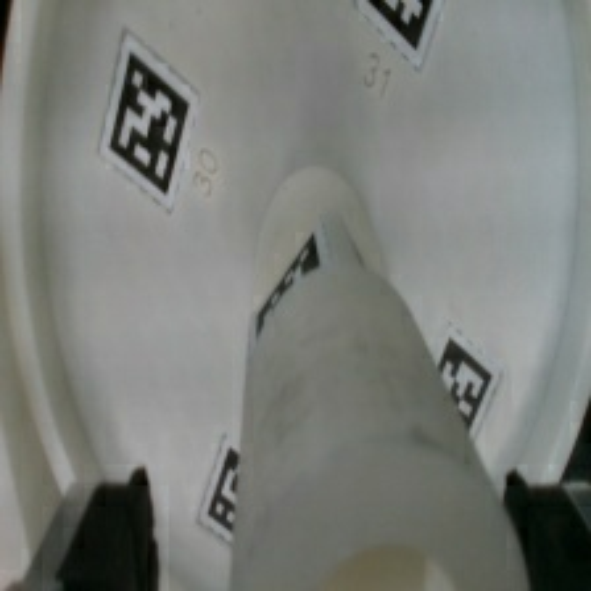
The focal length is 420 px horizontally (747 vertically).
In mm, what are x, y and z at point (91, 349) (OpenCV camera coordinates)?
(-74, 12, 149)

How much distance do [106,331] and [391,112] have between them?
10.7 centimetres

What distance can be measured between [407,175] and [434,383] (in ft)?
0.28

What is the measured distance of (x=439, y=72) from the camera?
136mm

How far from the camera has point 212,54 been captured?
0.430 ft

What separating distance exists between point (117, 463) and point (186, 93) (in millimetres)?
83

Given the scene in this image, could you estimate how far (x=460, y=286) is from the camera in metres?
0.15

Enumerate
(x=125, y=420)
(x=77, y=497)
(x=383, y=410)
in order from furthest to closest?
(x=125, y=420), (x=77, y=497), (x=383, y=410)

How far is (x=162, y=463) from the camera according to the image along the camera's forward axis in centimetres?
16.0

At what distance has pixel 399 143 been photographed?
0.14m

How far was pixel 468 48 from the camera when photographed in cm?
13.5

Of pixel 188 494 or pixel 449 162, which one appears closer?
pixel 449 162

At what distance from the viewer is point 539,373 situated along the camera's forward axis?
0.16 metres

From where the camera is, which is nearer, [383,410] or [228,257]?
[383,410]

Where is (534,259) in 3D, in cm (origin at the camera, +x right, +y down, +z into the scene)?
(8.4, -0.6, 15.0)

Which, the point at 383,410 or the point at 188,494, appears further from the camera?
the point at 188,494

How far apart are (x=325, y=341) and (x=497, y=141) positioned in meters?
0.10

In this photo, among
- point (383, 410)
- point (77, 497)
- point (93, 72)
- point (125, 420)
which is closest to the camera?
point (383, 410)

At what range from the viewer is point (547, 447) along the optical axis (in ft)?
0.51

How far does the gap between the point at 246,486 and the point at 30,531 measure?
122mm

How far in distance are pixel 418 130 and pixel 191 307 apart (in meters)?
0.09

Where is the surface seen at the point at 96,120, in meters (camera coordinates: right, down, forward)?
(-0.065, -0.030, 0.133)

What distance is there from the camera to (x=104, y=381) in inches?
5.96
